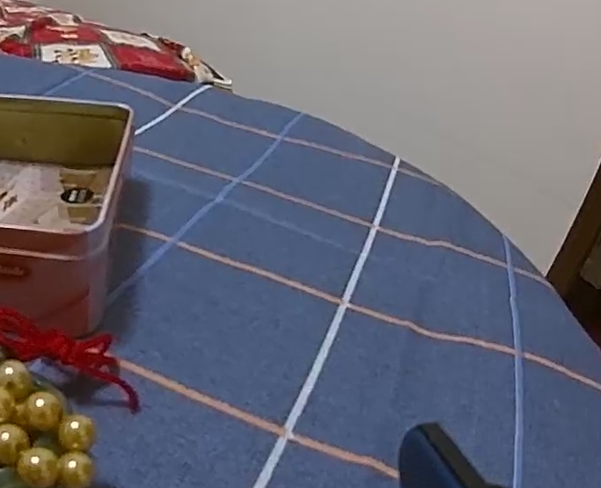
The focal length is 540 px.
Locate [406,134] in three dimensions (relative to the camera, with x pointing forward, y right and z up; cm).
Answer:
(143.2, 29.5, 29.3)

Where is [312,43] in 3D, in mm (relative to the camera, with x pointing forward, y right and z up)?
(1508, 57, 583)

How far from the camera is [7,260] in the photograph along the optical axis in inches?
6.82

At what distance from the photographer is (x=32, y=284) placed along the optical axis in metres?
0.18

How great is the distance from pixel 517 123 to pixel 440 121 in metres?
0.21

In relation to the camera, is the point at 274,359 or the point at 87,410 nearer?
the point at 87,410

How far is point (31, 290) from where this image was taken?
18.2 centimetres

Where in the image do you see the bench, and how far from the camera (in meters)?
(362, 379), 0.221 meters

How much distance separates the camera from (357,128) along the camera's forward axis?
151.2 centimetres

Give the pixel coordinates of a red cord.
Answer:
(63, 357)

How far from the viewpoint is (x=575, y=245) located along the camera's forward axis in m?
1.22

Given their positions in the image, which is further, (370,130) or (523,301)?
(370,130)

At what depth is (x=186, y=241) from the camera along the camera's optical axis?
0.914 feet

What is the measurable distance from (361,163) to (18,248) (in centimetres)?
29.1

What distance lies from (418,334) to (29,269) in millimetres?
178

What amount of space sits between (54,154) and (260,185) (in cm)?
13.5

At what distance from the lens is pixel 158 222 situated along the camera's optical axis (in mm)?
287

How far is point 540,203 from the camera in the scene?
1257 millimetres

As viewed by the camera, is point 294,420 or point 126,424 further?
point 294,420
